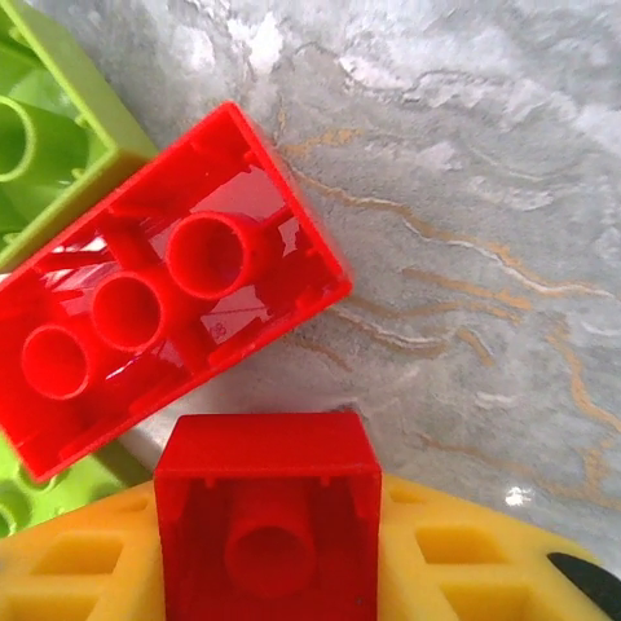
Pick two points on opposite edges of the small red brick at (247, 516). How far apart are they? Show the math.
True size ≈ 3.0 cm
Edges: (158, 516), (378, 516)
Size in the image = 378 − 158 = 220 px
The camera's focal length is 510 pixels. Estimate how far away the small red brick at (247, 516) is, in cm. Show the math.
Distance = focal length × true size ÷ size in the image = 510 × 3.0 ÷ 220 = 7.0 cm
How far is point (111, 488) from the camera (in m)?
0.100
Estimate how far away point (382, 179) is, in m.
0.089
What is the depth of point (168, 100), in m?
0.095
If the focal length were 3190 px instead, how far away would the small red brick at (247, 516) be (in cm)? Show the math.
Distance = focal length × true size ÷ size in the image = 3190 × 3.0 ÷ 220 = 43.5 cm
